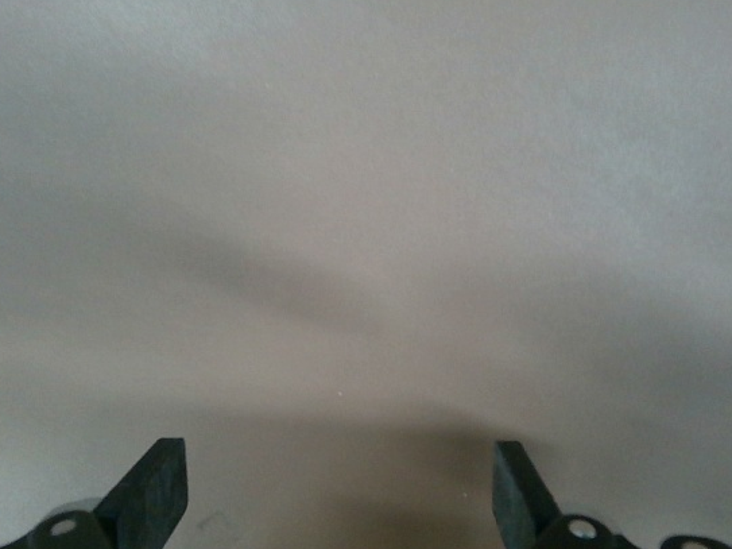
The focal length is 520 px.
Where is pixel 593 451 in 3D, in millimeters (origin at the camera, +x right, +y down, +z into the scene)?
(130, 101, 295)

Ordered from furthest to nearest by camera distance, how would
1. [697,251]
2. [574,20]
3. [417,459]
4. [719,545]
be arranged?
1. [417,459]
2. [697,251]
3. [574,20]
4. [719,545]

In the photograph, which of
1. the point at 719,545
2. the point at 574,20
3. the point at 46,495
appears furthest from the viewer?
the point at 46,495

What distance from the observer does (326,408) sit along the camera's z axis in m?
0.298

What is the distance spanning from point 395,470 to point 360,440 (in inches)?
1.10

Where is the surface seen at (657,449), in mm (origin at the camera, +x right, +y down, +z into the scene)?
(165, 99, 292)

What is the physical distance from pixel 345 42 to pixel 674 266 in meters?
0.201

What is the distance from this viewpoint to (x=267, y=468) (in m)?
0.310

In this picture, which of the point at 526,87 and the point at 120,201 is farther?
the point at 120,201

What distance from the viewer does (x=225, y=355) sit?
0.961 ft

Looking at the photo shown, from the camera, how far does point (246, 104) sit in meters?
0.258

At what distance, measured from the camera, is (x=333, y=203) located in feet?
0.879

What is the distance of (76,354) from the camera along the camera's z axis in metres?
0.298

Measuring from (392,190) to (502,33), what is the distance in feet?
0.295

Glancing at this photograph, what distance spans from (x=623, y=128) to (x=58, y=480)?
0.377m

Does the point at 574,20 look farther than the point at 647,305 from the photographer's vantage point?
No

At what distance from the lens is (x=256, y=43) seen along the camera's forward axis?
0.823 ft

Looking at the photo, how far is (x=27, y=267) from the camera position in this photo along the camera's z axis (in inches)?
11.28

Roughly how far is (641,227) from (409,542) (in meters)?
0.226

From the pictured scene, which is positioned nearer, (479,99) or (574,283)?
(479,99)

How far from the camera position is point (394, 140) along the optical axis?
0.258 m

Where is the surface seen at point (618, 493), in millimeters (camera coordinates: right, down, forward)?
(147, 127, 301)

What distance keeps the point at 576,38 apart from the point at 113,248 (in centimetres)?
25.6
